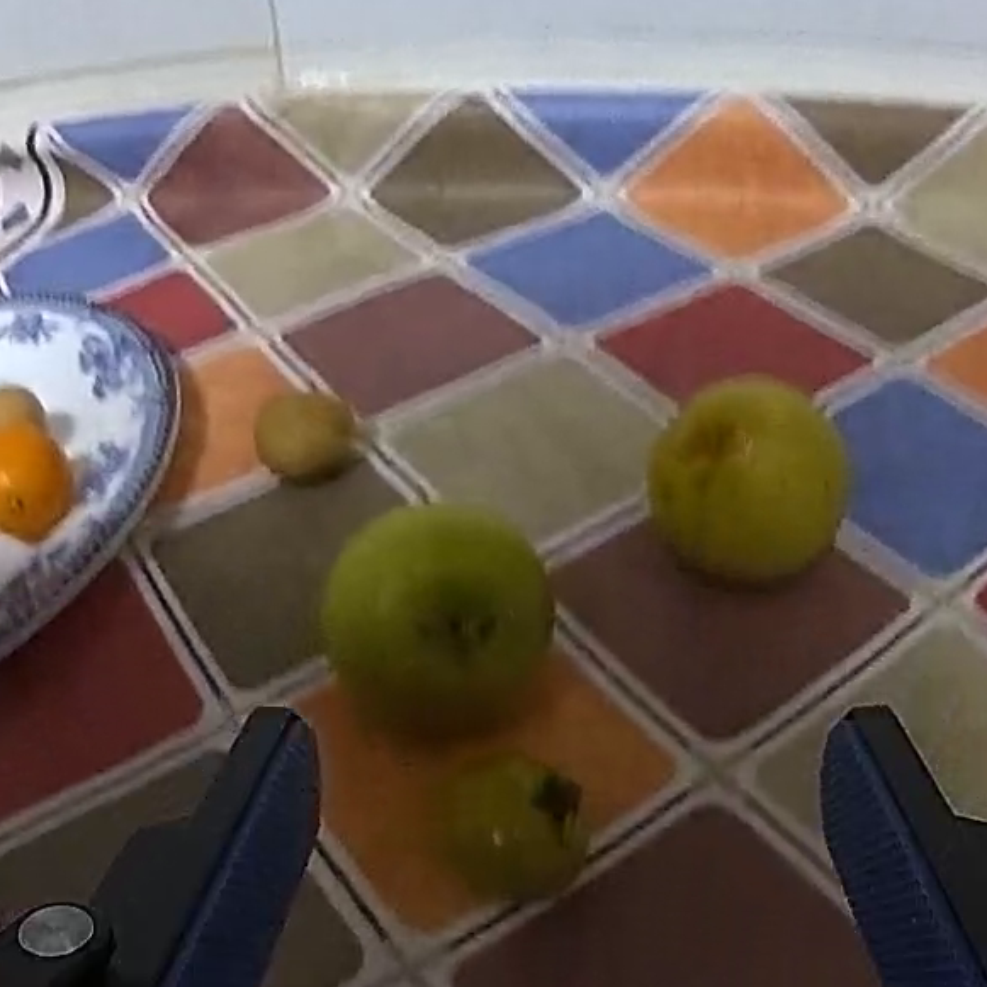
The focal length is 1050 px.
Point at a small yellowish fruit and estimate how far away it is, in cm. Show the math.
Location: (306, 435)
Opposite edges: (253, 437), (366, 437)
Size in pixels = 366 - 253 = 113 px
Physical size ~ 3.2 cm
Depth = focal length * physical size / size in pixels = 1050 * 3.2 / 113 = 29.7 cm
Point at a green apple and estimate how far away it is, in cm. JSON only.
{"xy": [439, 619], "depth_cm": 20.4}
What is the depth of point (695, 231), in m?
0.405
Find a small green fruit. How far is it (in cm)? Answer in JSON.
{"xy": [518, 826], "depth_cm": 18.2}
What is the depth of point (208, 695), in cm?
23.4
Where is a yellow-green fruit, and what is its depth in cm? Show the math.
Location: (748, 478)
Opposite edges: (748, 376), (748, 586)
Size in pixels = 586 - 376 = 210 px
Physical size ~ 4.9 cm
Depth = focal length * physical size / size in pixels = 1050 * 4.9 / 210 = 24.5 cm
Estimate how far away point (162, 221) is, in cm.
43.9
